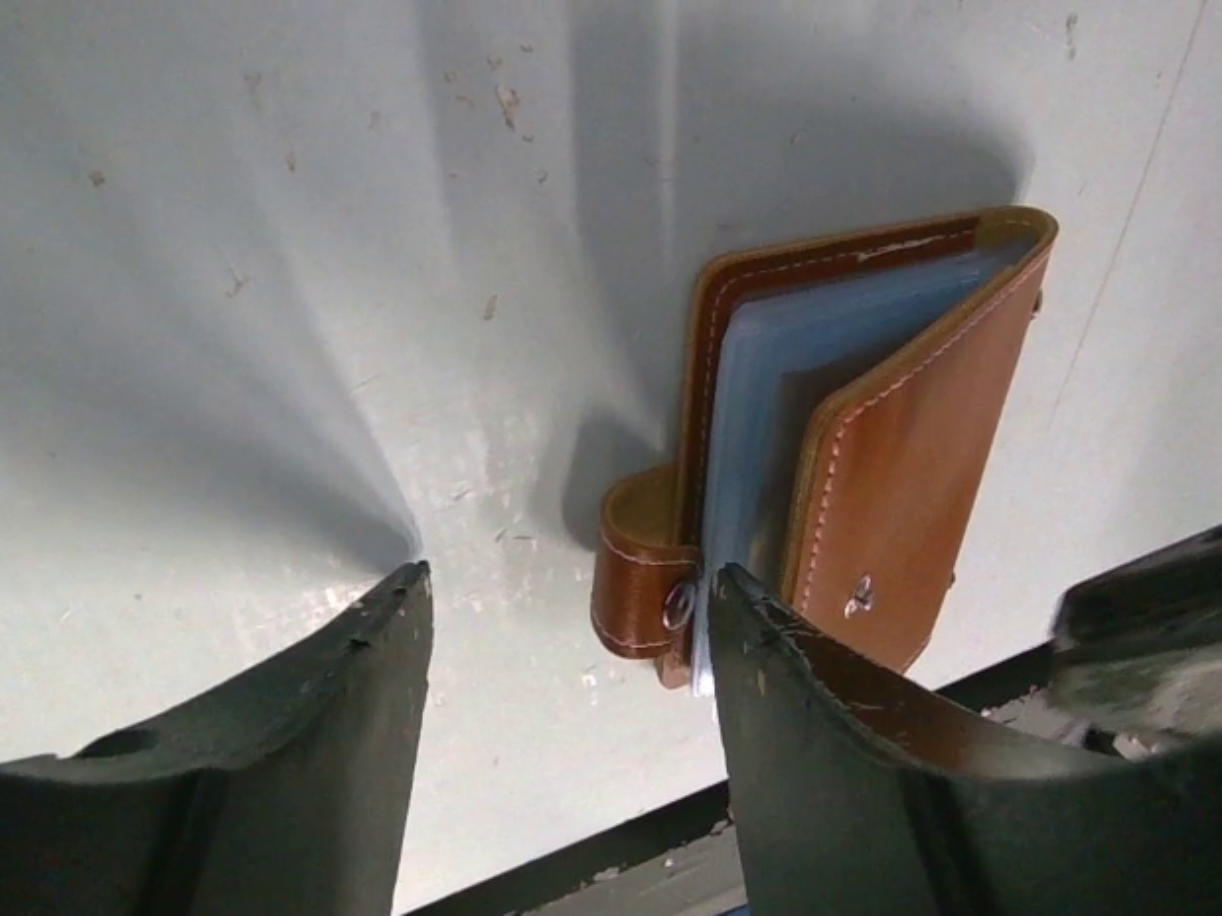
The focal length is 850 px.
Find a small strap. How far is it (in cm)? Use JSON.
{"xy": [644, 563], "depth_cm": 14.5}
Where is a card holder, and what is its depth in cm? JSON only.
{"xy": [853, 326], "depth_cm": 13.9}
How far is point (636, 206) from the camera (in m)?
0.128
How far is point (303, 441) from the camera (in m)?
0.128
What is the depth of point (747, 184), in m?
0.133
